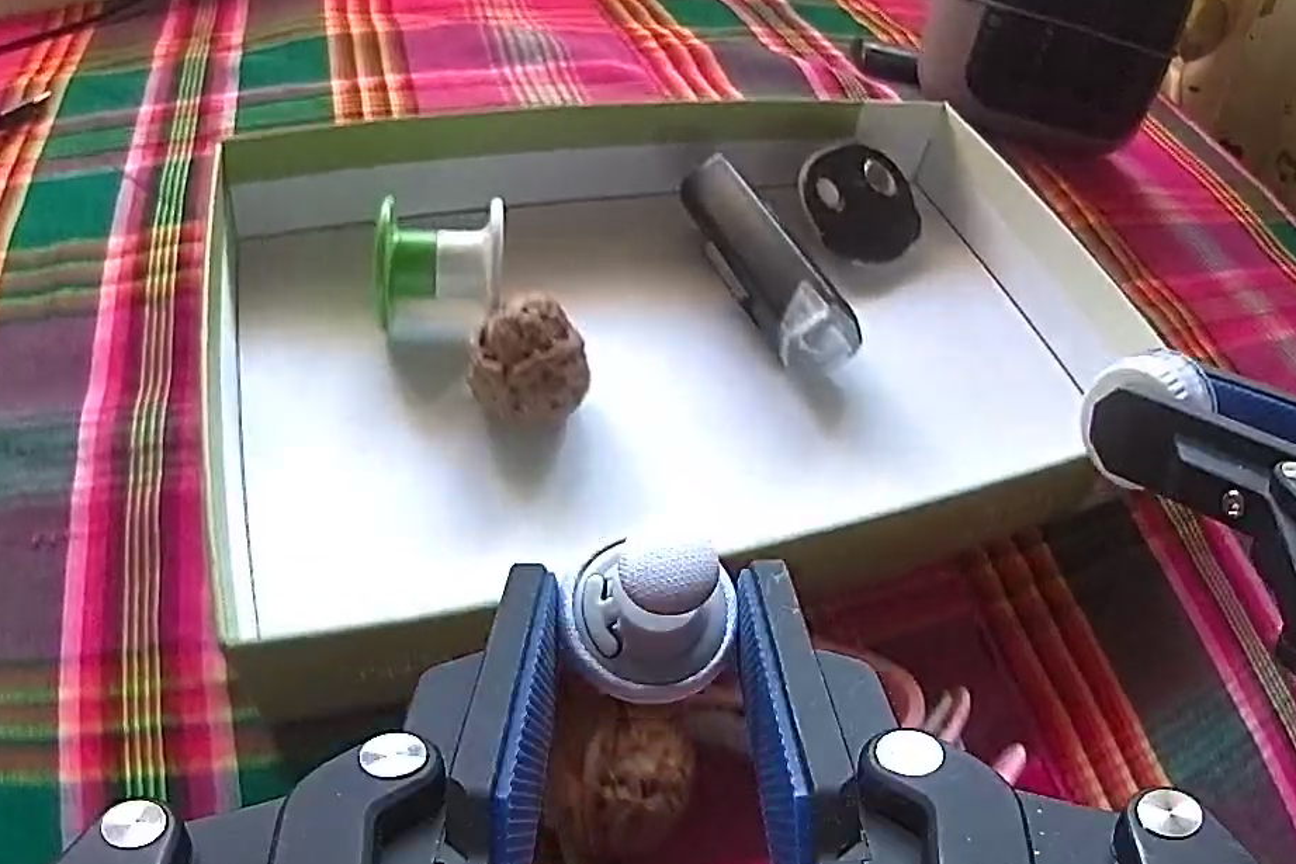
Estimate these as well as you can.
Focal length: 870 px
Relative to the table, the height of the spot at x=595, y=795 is 2.3 cm.
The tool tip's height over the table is 4.5 cm.
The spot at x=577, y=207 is 0.0 cm above the table.
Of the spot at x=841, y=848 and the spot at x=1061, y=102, the spot at x=1061, y=102 is lower.
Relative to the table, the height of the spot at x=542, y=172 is 1.6 cm.
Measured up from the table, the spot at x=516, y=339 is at 2.9 cm.
